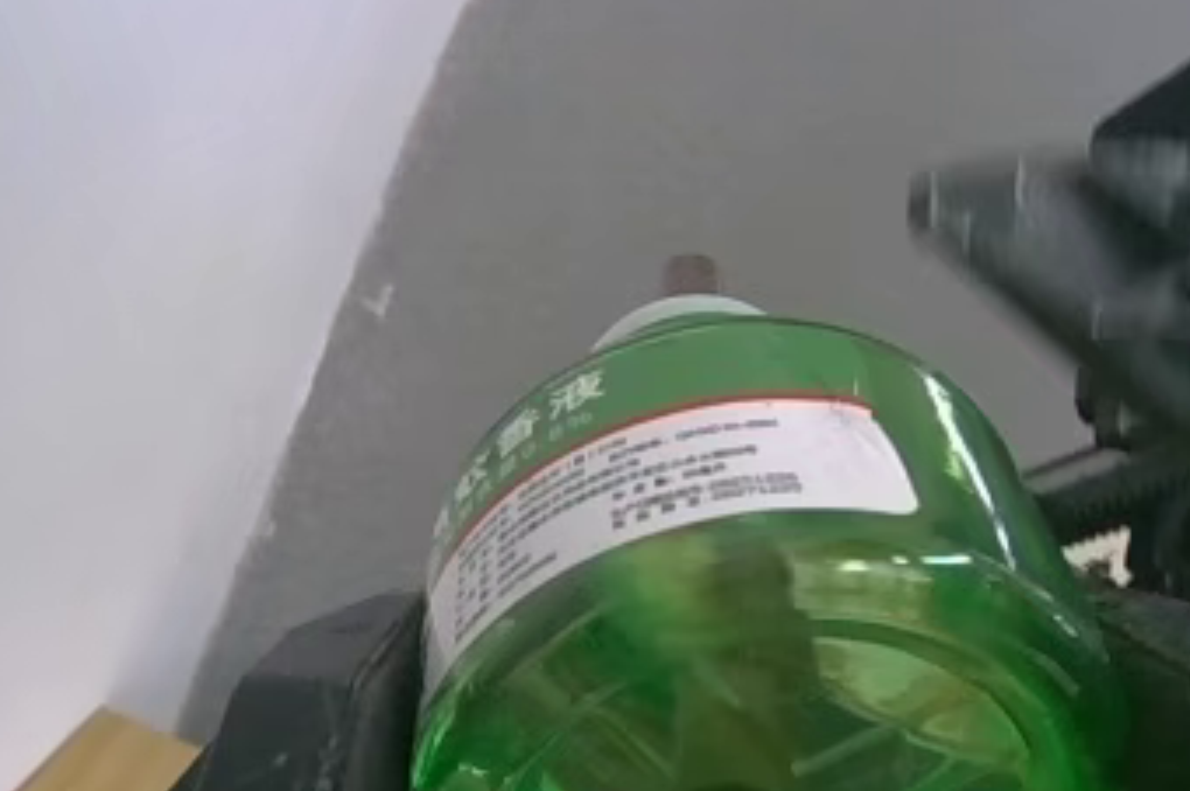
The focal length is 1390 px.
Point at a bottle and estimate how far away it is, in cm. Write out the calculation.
Position in the image: (771, 726)
Opposite edges: (429, 645), (1113, 699)
Apparent size = √((1113 − 429)² + (699 − 645)²) = 686 px
True size ≈ 4.0 cm
Distance from the camera = focal length × true size ÷ apparent size = 1390 × 4.0 ÷ 686 = 8.1 cm
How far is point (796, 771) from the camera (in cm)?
8.2
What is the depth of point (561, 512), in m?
0.082
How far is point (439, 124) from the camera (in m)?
0.613
